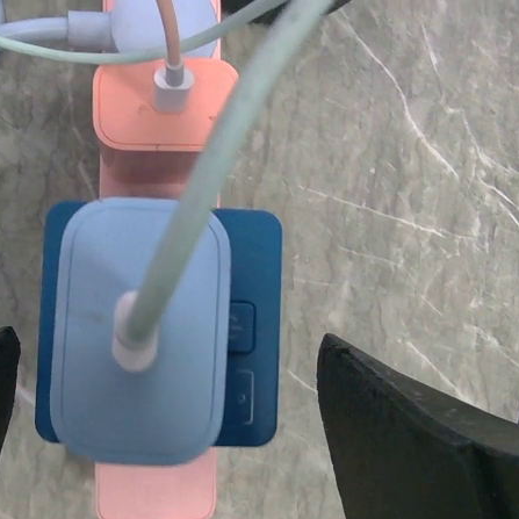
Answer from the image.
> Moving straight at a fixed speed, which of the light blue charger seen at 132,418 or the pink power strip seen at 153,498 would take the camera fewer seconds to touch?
The light blue charger.
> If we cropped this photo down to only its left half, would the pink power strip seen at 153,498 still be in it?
Yes.
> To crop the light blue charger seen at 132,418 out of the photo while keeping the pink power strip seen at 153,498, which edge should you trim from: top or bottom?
Top.
